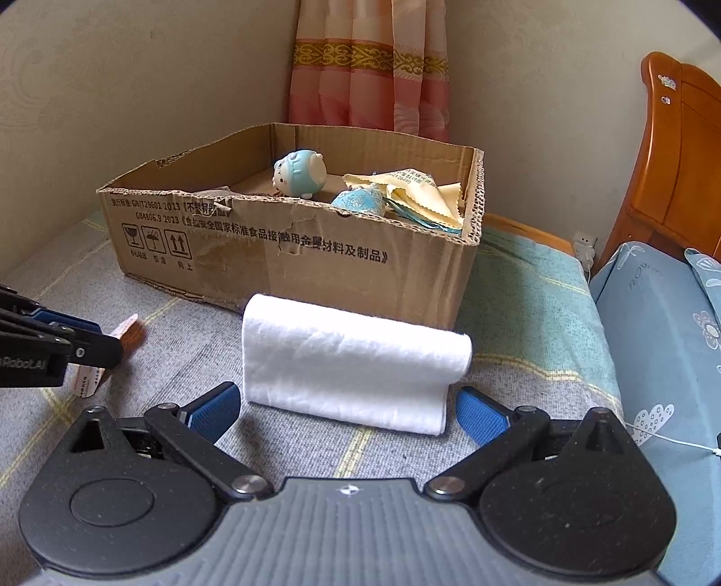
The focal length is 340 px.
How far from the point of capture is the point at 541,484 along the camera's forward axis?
0.167ft

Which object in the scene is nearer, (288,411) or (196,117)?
(288,411)

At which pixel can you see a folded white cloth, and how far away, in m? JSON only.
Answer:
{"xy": [352, 361], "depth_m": 0.136}

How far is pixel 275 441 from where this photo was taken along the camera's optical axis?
0.140 meters

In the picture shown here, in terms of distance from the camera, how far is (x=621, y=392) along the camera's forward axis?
50.5 centimetres

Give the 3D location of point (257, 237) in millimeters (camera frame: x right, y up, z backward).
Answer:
(-46, 35, -156)

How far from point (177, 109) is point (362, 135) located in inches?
12.24

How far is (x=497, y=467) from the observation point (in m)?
0.061

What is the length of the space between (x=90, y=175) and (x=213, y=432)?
412 millimetres

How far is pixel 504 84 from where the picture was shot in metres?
0.741

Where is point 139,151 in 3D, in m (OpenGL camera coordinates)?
(-0.300, 0.225, -0.368)

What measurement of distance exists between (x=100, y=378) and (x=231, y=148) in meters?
0.259

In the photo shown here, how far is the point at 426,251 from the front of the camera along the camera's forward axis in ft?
0.433

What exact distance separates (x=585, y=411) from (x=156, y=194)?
0.269m

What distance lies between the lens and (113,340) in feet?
0.494

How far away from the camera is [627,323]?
56.8cm

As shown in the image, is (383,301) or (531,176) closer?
(383,301)

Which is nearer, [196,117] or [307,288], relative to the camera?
[307,288]
